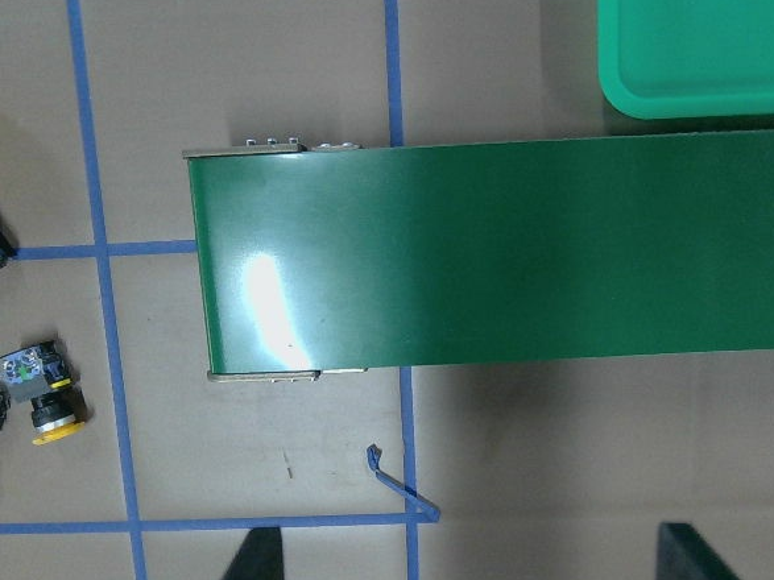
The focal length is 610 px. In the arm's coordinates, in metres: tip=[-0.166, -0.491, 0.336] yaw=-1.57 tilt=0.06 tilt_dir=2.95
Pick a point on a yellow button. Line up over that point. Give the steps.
Yellow button: pixel (46, 390)
Spot straight below the gripper: (447, 333)
Offset right in the picture ≈ -0.314 m
Offset up in the picture ≈ -0.053 m
Picture right, in the arm's axes = (cos(yaw), sin(yaw)) = (cos(-1.57), sin(-1.57)) = (0.001, -1.000)
Picture up, in the arm's axes = (-sin(yaw), cos(yaw)) = (1.000, 0.001)
Move = offset right * picture right + offset up * picture up = -0.314 * (0.001, -1.000) + (-0.053) * (1.000, 0.001) = (-0.053, 0.314) m
Goal = tip + move = (-0.166, -0.491) + (-0.053, 0.314) = (-0.219, -0.177) m
Length of the move = sqrt((-0.053)^2 + 0.314^2) = 0.318 m
Lined up to begin with (within 0.02 m)? 0.318 >= 0.02, so no
